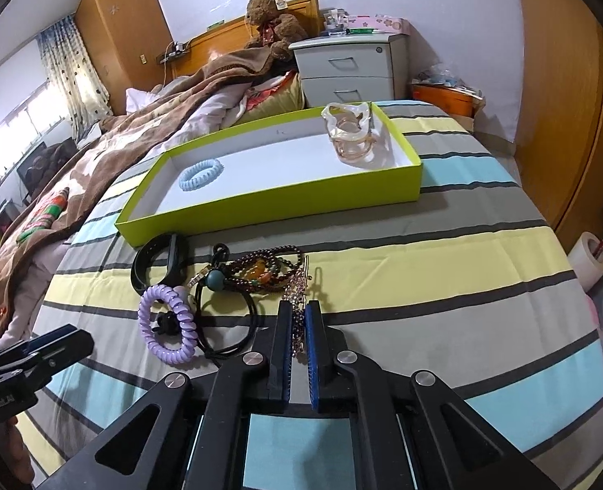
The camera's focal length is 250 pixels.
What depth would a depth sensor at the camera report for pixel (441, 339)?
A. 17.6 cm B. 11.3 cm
B
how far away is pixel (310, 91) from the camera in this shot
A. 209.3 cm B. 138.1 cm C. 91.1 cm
C
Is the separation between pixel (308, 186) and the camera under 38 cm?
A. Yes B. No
A
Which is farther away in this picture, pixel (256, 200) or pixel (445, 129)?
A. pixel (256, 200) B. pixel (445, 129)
B
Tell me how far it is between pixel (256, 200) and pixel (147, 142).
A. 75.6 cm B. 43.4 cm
A
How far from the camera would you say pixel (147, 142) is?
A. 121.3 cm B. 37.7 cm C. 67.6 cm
C
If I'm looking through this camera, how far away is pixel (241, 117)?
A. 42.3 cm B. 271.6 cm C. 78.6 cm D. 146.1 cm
C
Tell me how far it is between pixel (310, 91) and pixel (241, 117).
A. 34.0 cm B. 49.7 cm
A
